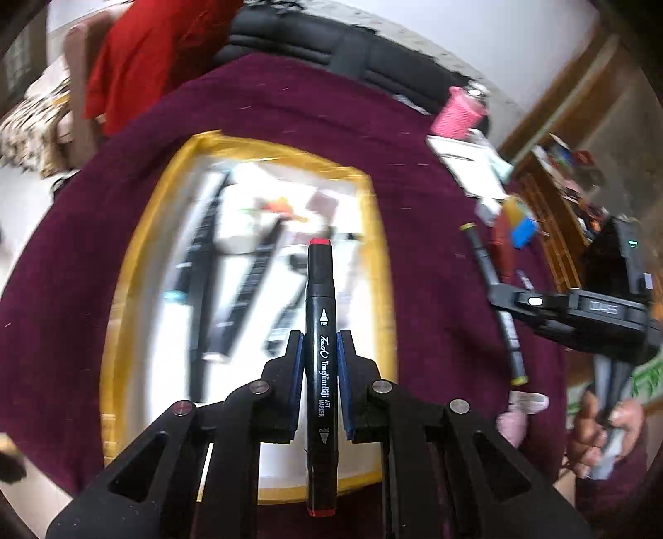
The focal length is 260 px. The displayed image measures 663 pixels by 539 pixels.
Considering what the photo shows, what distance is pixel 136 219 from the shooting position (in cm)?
18.4

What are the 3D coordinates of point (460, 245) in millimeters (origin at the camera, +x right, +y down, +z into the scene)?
(202, -39, 326)

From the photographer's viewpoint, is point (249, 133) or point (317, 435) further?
point (249, 133)

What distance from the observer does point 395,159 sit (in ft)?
1.218

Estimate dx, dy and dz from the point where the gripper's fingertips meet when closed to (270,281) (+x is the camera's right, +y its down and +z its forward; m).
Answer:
(-0.041, -0.028, 0.074)

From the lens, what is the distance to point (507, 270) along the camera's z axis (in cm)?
31.5

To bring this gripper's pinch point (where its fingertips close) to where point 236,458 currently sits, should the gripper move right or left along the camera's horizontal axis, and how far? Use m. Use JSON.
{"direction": "left", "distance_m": 0.021}

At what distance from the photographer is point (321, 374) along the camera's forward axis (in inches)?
4.17

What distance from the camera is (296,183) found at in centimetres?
25.7

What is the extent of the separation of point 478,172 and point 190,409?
62.0 centimetres

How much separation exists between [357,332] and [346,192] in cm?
14.8

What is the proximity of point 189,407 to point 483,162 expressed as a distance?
686 millimetres

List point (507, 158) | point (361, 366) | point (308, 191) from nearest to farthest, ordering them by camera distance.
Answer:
1. point (361, 366)
2. point (308, 191)
3. point (507, 158)

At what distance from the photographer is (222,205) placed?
20.1 centimetres

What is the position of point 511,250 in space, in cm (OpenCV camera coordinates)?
(31.9, -3.8, 33.8)

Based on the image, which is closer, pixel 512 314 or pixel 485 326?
pixel 512 314

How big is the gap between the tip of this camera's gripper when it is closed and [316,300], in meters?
0.022

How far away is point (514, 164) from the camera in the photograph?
1152 mm

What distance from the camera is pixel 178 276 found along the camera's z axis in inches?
6.90

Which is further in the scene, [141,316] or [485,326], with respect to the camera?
[485,326]

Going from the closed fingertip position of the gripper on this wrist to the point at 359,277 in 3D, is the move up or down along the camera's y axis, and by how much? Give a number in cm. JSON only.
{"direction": "up", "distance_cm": 3.1}

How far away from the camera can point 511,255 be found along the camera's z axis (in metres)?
0.337

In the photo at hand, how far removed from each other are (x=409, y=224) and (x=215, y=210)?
0.226 m

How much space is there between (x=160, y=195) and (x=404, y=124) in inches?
19.96

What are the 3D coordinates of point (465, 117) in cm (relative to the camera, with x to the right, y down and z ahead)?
(32.5, -34.8, 42.2)

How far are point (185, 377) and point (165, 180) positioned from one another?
15.2 centimetres

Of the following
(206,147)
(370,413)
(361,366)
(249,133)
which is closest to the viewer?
(370,413)
